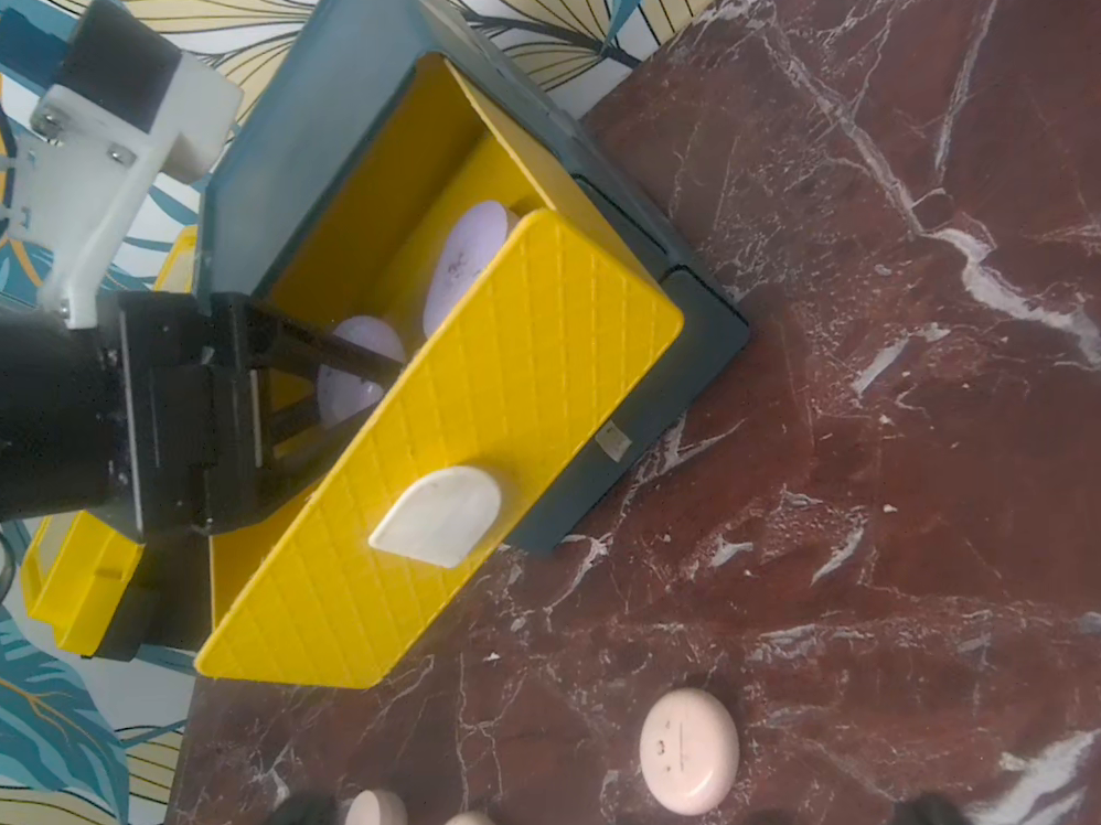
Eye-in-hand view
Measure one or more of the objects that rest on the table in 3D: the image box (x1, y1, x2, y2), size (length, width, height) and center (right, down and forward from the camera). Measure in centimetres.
white oval soap: [640, 688, 739, 815]; [4.5, 4.3, 2.1]; [6.8, 14.4, 33.7] cm

